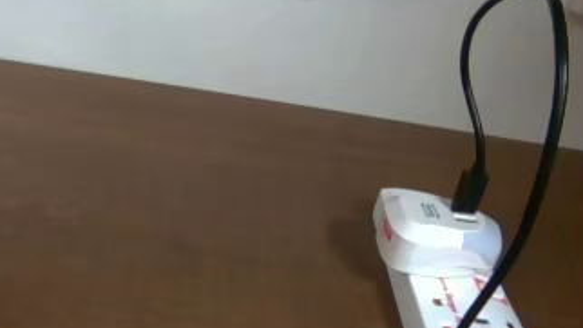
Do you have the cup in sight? nope
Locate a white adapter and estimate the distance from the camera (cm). (426, 218), 37.4 cm
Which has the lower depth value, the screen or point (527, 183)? no screen in this image
